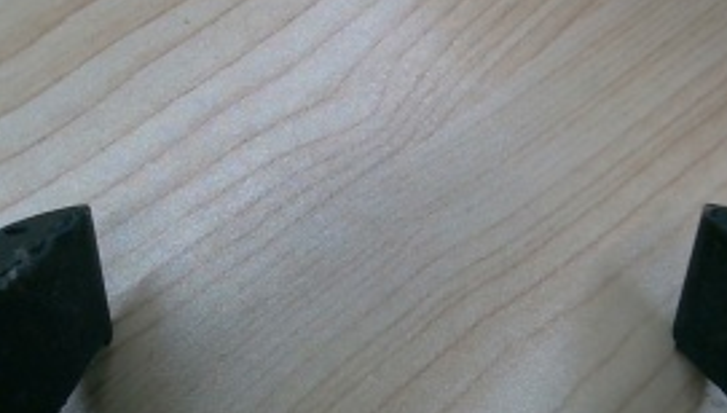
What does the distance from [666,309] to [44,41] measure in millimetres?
127

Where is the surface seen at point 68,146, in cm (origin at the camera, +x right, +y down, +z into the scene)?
(-5.5, -1.1, 10.7)

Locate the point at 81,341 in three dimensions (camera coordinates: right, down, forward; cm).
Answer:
(-3.8, 1.8, 7.6)

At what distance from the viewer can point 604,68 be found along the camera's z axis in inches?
4.64

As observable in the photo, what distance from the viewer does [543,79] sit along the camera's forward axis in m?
0.116

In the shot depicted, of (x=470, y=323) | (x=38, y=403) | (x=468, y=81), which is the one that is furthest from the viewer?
(x=468, y=81)

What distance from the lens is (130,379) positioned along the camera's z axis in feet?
0.293

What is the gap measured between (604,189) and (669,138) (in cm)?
1.8

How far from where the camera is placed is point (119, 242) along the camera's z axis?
0.326 ft

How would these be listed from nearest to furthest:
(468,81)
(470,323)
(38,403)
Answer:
(38,403) < (470,323) < (468,81)

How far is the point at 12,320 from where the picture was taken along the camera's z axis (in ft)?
0.208

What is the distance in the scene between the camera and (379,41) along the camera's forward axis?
11.9cm

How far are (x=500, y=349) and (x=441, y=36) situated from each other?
64mm

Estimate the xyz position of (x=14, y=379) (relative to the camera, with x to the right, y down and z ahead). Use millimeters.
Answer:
(-39, 19, 63)

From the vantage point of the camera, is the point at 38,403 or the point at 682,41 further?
the point at 682,41

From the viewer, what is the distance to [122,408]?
0.088 metres

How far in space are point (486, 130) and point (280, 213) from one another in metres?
0.042

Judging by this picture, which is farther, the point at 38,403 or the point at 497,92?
the point at 497,92

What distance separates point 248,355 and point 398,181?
0.132 ft

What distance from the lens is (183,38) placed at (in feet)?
0.390

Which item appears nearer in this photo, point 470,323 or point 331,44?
point 470,323

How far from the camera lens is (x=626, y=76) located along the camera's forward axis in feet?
0.384
